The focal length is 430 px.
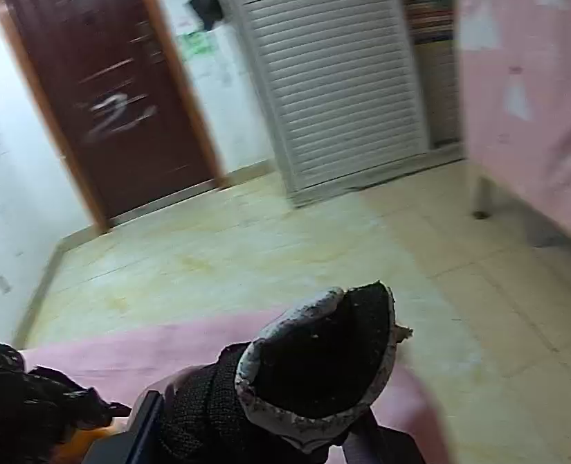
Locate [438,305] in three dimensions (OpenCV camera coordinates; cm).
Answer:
(50.7, 22.7, 132.4)

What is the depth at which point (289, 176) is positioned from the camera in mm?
2054

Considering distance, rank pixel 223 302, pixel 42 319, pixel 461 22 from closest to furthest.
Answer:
pixel 461 22
pixel 223 302
pixel 42 319

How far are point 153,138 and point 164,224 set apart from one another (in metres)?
0.54

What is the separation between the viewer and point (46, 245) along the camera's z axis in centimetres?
231.7

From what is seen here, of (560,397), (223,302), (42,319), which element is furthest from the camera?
(42,319)

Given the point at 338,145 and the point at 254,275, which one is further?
the point at 338,145

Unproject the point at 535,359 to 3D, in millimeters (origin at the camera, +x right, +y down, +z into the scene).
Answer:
(725, 333, 1027)

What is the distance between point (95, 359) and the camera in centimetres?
32.2

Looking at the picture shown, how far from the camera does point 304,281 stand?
1.61m

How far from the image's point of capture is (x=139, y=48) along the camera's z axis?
7.200ft

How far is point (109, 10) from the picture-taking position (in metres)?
2.05

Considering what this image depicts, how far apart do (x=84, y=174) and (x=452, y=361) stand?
229.2 centimetres

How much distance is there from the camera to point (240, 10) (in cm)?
165.4

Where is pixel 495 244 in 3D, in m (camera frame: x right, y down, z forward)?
(0.810, 0.026, 1.498)

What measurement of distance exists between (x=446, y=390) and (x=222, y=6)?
1673 millimetres

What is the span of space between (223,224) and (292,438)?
6.996 feet

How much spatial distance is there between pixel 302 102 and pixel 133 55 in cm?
107.9

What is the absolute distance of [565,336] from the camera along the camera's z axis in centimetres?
105.2

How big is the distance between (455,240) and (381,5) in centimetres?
111.6

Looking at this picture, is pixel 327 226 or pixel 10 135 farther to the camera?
pixel 10 135

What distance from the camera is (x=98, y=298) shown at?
1.91m

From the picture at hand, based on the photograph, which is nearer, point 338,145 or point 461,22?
point 461,22
